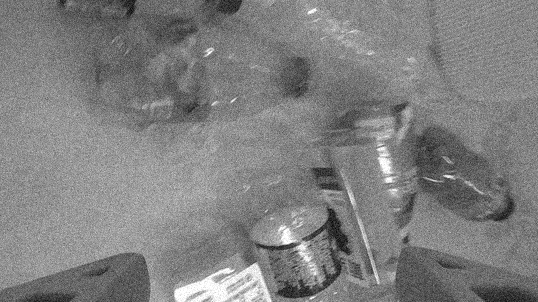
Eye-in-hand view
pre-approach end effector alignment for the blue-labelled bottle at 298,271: Right 1.9 cm, then down 10.8 cm.
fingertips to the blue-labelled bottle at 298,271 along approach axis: 9.9 cm.
